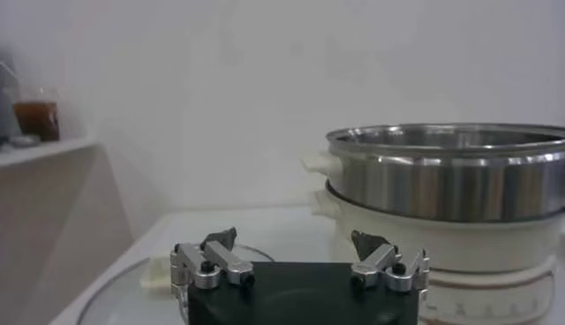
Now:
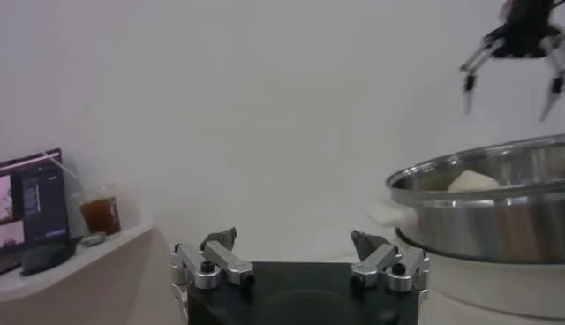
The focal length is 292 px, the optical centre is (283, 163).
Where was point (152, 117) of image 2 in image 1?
[109, 24]
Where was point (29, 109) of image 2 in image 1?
out of view
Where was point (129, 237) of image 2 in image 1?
[69, 147]
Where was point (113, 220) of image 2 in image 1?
[51, 127]
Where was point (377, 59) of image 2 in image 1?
[358, 17]
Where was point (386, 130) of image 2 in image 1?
[350, 92]
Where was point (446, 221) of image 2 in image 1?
[369, 173]
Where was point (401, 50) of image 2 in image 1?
[383, 14]
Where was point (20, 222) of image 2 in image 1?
out of view
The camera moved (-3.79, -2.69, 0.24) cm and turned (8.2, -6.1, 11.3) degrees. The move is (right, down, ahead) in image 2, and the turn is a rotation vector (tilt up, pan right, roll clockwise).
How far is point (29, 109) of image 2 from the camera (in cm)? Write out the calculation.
Same point in image 1: out of view, so can't triangulate
Estimated depth ~ 76.8 cm
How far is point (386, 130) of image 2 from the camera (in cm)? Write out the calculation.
Same point in image 1: (350, 92)
Lens distortion: small
Corrected for the turn = (350, 92) rotated by (-8.2, 6.1, -11.3) degrees = (370, 119)
Disparity in x = 370 - 386 = -16 px
Pixels from centre = 370 - 283 = 87 px
Depth = (focal length * move right - pixels from centre * move ahead) / disparity = (292 * (-3.79) - 87 * 0.24) / (-16) = (-1106.68 - 20.88) / (-16) = -1127.56 / (-16) = 70.5 cm
